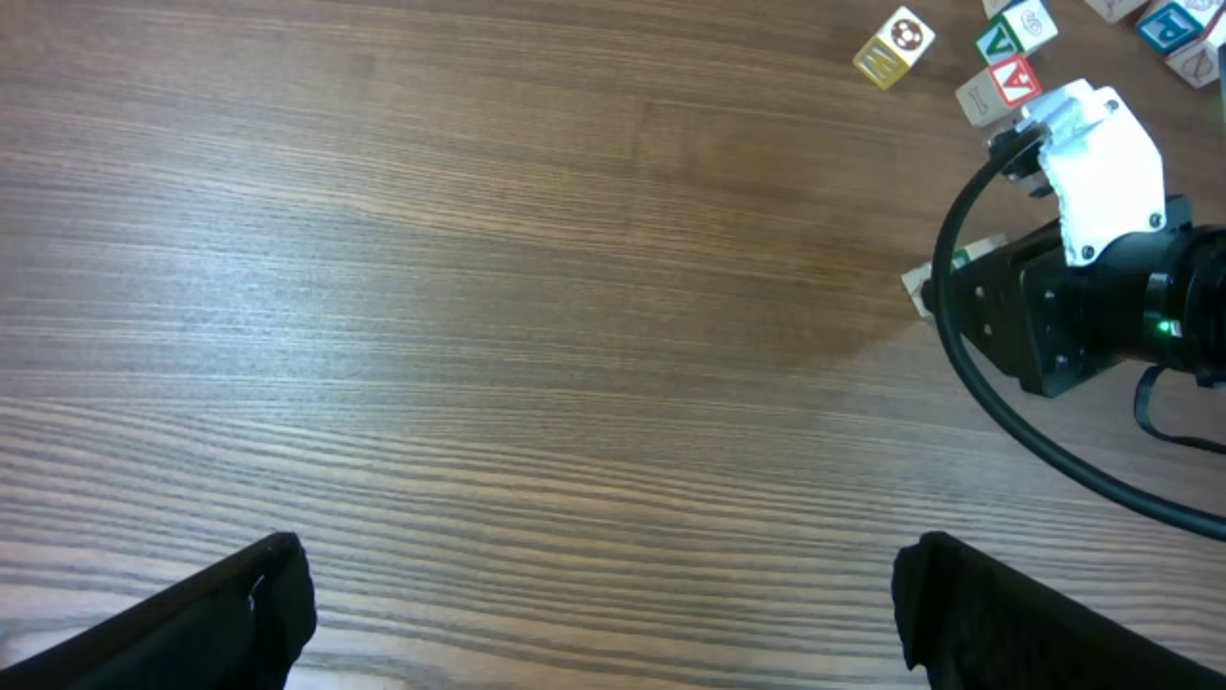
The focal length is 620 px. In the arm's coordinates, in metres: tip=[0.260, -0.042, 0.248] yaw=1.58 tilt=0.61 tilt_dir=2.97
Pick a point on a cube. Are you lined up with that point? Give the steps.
Cube: pixel (891, 50)
Going straight down, the gripper lands at: (552, 471)
Offset right in the picture ≈ 0.201 m
Offset up in the picture ≈ 0.260 m
Picture right, in the arm's axes = (cos(yaw), sin(yaw)) = (cos(1.58), sin(1.58)) = (-0.009, 1.000)
Picture up, in the arm's axes = (-sin(yaw), cos(yaw)) = (-1.000, -0.009)
Move = offset right * picture right + offset up * picture up = 0.201 * (-0.009, 1.000) + 0.260 * (-1.000, -0.009) = (-0.262, 0.199) m
Target = tip + move = (0.260, -0.042) + (-0.262, 0.199) = (-0.002, 0.157) m
Length of the move = sqrt((-0.262)^2 + 0.199^2) = 0.329 m
Lined up (within 0.02 m)? 0.329 >= 0.02, so no
